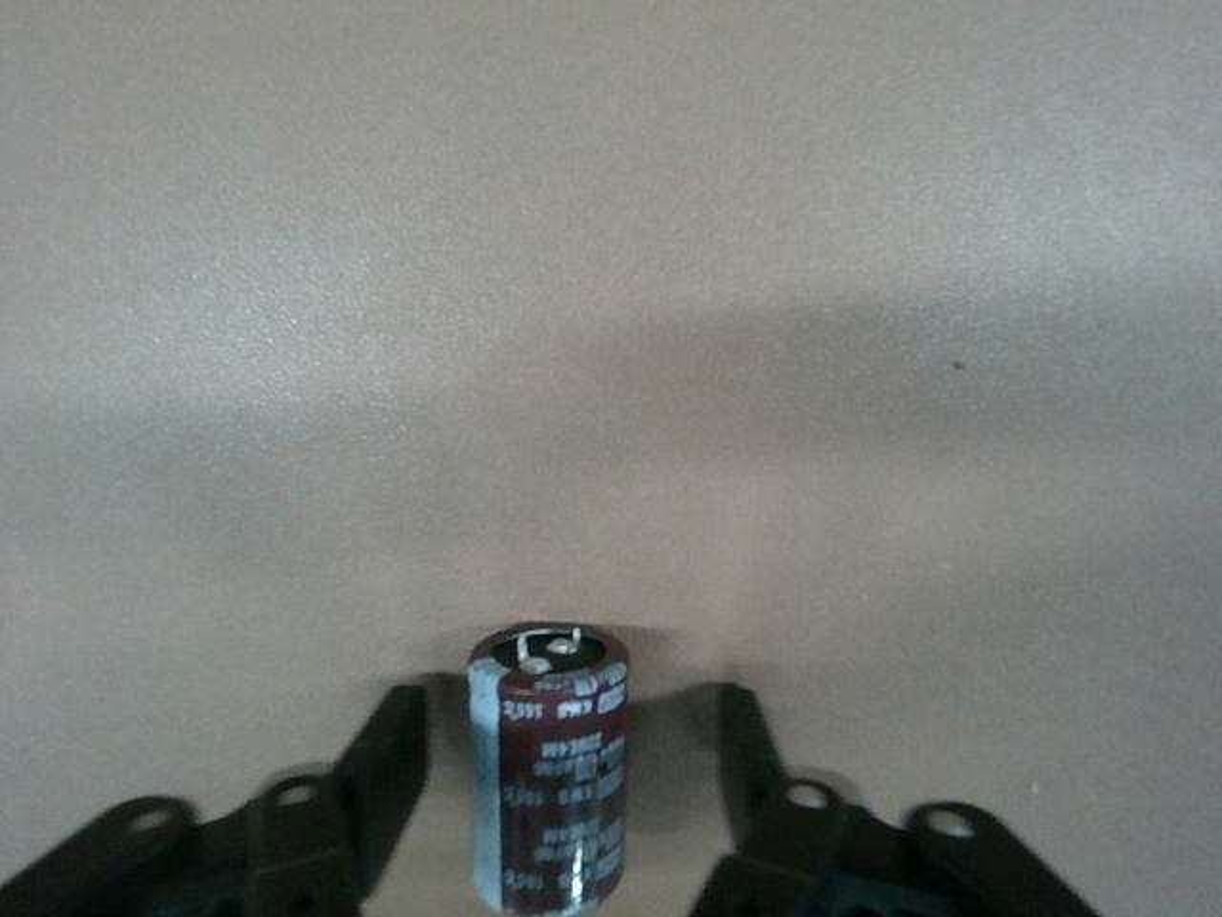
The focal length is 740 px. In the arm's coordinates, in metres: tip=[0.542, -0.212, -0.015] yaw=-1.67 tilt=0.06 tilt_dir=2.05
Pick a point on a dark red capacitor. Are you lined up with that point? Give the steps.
Dark red capacitor: at (552, 768)
Where the gripper would land: (570, 746)
Offset right in the picture ≈ 0.001 m
Offset up in the picture ≈ 0.014 m (measured parallel to the ground, though from here the point appears below the landing spot)
Picture right, in the arm's axes = (cos(yaw), sin(yaw)) = (cos(-1.67), sin(-1.67)) = (-0.099, -0.995)
Picture up, in the arm's axes = (-sin(yaw), cos(yaw)) = (0.995, -0.099)
Move = offset right × picture right + offset up × picture up = 0.001 × (-0.099, -0.995) + 0.014 × (0.995, -0.099) = (0.014, -0.002) m
New position = tip + move = (0.542, -0.212) + (0.014, -0.002) = (0.556, -0.214) m
Distance to move = √(0.014² + (-0.002)²) = 0.014 m
Lined up (within 0.02 m)? 0.014 < 0.02, so yes
